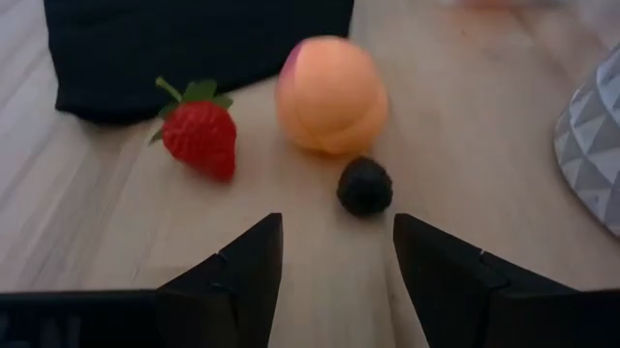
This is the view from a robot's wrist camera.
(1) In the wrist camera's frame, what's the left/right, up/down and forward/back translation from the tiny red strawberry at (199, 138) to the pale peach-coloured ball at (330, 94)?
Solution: right by 5.5 centimeters, up by 1.7 centimeters, back by 0.7 centimeters
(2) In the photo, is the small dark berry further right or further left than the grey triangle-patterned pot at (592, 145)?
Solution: left
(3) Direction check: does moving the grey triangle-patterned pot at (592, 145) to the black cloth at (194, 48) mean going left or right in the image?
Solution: left
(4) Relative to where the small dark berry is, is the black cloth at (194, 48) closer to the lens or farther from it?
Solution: farther
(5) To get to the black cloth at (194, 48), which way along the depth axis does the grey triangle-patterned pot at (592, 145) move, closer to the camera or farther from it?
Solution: farther
